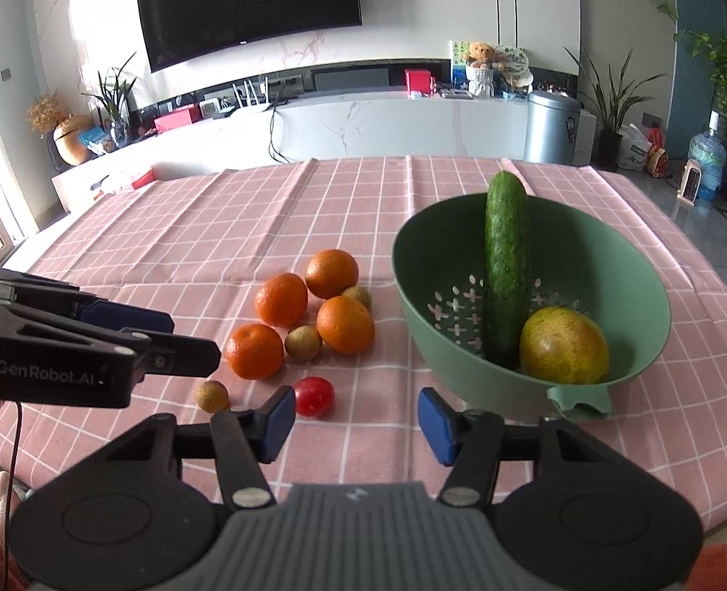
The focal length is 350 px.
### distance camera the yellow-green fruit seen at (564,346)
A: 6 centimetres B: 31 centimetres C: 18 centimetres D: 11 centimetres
C

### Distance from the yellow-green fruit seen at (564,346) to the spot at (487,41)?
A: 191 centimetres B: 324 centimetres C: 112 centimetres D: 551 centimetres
A

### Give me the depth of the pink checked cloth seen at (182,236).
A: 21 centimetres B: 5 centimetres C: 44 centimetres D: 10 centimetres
C

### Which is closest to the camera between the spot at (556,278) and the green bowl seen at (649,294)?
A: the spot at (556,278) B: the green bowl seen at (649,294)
B

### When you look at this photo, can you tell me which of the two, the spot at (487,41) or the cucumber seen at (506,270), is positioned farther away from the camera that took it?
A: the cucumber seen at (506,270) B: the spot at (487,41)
B

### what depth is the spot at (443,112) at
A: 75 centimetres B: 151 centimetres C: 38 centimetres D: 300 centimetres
B

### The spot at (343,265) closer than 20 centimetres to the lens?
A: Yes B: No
B

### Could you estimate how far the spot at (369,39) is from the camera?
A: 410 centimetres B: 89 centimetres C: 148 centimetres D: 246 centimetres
C

